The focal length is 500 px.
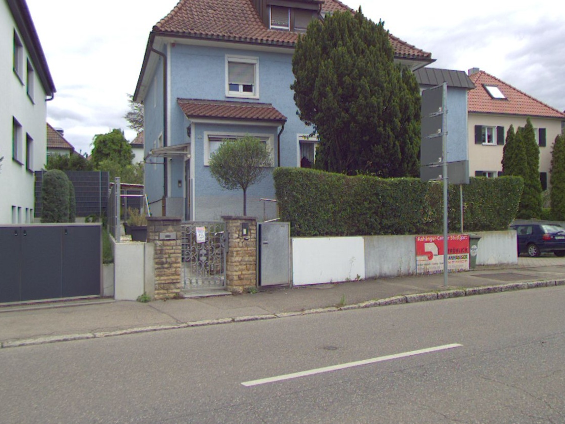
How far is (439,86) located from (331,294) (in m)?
5.05

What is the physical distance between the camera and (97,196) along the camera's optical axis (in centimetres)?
2013

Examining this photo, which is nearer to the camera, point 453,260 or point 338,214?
point 338,214

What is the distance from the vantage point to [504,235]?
16.0 meters

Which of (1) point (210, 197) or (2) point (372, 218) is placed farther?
(1) point (210, 197)

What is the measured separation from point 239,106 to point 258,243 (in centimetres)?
855

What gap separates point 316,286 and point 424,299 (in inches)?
79.2

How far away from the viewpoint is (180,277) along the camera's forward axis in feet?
33.6

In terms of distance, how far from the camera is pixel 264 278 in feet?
32.9

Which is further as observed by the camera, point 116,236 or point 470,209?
point 470,209

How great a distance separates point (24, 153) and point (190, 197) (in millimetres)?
7618

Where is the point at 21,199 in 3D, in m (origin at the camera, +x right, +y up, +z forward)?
(-9.17, 0.41, 16.97)

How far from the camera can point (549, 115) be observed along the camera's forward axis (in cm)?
3604

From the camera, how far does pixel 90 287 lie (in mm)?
8518

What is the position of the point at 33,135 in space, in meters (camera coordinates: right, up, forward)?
(-10.31, 3.06, 19.98)

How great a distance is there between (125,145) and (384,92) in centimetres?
4632

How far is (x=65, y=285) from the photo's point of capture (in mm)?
8320

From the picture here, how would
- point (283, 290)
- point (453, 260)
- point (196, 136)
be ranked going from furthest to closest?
point (196, 136)
point (453, 260)
point (283, 290)

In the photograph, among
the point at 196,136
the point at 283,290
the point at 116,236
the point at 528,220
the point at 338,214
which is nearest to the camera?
the point at 116,236

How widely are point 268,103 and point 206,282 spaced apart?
1038 cm

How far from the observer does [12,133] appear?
52.7ft

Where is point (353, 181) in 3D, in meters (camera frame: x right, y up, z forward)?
(1.58, 0.66, 11.43)

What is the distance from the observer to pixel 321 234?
10.9 metres
